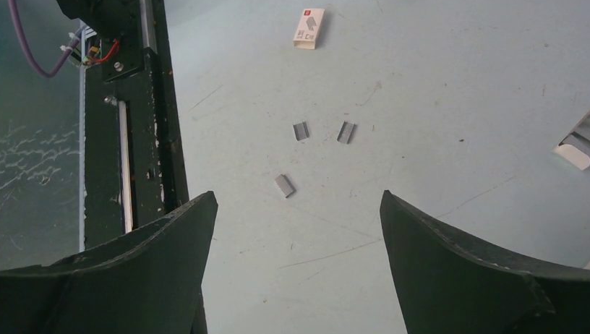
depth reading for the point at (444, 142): 33.7 cm.
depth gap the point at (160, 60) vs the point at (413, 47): 11.6 cm.
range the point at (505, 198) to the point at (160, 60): 50.8 cm.
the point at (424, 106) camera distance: 35.5 cm.
